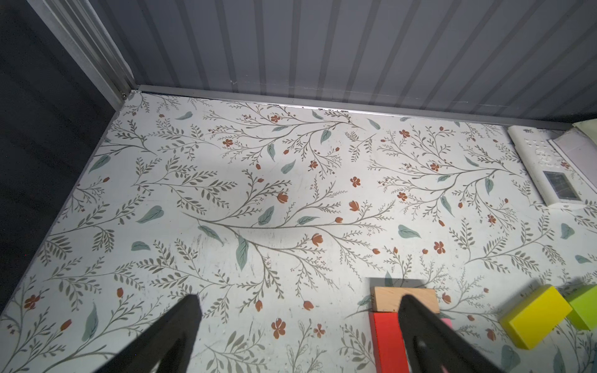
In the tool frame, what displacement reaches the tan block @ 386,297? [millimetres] Right: 103 mm, down: 130 mm, forward: 100 mm.
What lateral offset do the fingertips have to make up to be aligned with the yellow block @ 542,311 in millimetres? Right: 294 mm.
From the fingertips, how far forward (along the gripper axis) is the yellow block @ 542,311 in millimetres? About 98 mm.
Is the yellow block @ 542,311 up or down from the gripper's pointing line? Down.
